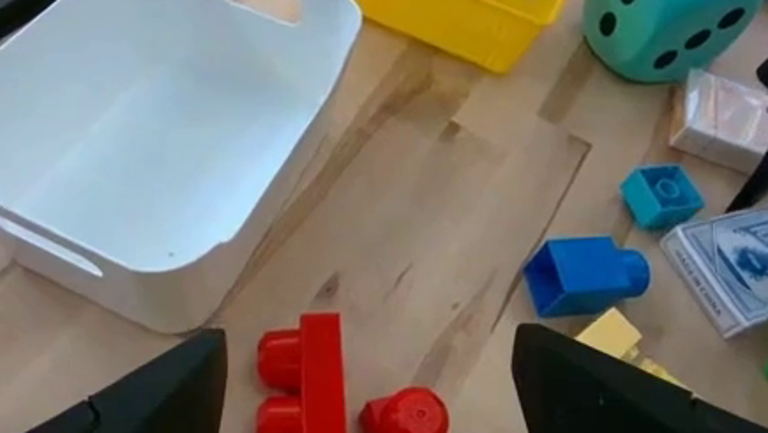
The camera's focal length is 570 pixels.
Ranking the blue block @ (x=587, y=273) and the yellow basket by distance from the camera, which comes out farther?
The yellow basket.
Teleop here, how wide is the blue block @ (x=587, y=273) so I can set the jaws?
4.1 centimetres.
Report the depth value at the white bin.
33.6 centimetres.
